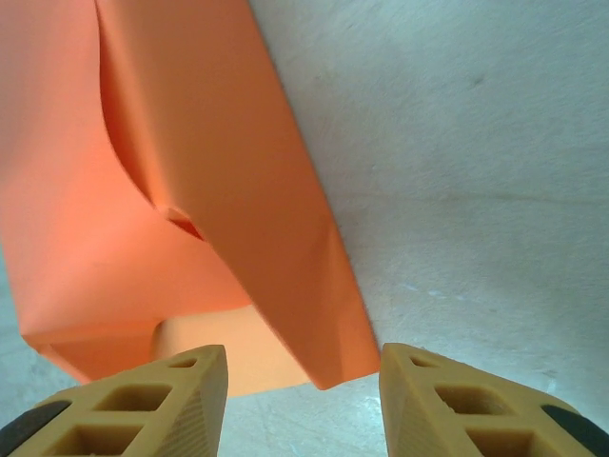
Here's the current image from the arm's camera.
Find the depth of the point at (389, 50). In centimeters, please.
12.8 cm
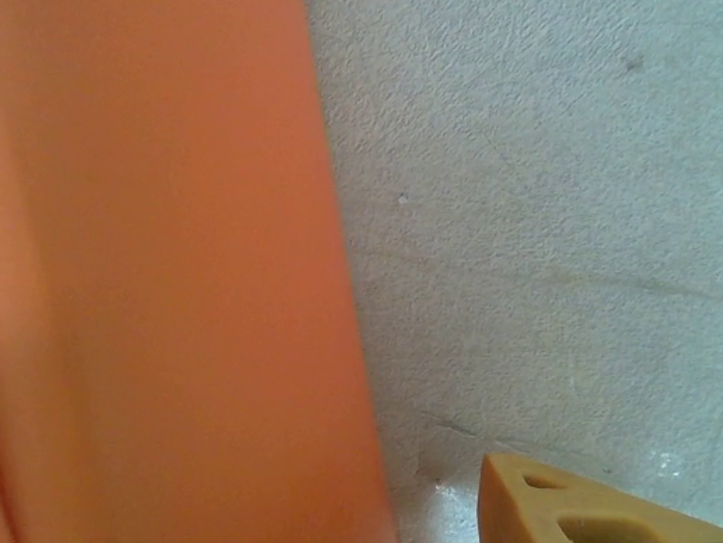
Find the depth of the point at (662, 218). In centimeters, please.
8.9 cm
